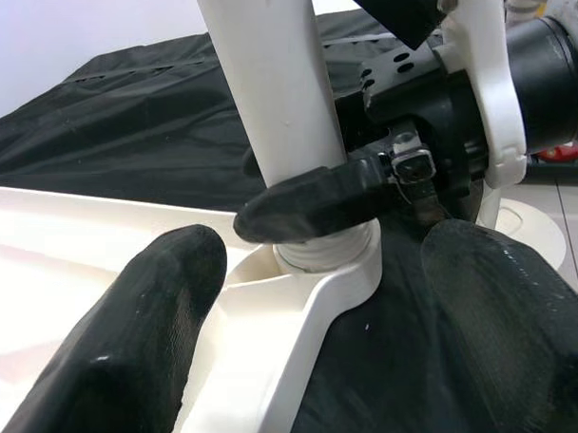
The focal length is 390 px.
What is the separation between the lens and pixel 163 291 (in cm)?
6.6

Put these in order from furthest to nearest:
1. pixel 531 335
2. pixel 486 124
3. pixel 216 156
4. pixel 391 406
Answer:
pixel 216 156, pixel 391 406, pixel 486 124, pixel 531 335

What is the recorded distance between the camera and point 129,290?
6.5 cm

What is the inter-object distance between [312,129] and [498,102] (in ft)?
0.212

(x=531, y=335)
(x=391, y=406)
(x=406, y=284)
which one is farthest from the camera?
(x=406, y=284)

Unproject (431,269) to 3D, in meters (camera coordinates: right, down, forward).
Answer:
(0.036, 0.013, 0.096)

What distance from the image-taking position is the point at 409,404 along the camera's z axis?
5.95 inches

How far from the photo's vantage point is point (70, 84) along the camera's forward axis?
595mm

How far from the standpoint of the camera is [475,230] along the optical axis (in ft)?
0.268

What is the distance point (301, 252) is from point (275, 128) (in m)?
0.061

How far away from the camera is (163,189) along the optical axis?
32.1 cm

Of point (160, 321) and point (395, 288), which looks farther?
point (395, 288)

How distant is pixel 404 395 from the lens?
6.07 inches

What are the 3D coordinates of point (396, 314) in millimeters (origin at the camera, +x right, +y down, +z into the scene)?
(52, 48, 184)

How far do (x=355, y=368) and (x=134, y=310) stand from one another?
0.132 meters

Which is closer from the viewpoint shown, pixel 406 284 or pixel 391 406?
pixel 391 406

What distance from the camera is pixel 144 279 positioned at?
6.7cm

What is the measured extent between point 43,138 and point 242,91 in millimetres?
399

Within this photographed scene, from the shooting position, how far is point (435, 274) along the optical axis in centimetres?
9.4

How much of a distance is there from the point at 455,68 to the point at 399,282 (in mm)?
111

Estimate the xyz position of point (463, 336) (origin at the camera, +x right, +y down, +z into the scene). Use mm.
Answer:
(37, 26, 81)

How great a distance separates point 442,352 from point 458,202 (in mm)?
66

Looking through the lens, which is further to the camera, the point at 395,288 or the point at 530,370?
the point at 395,288
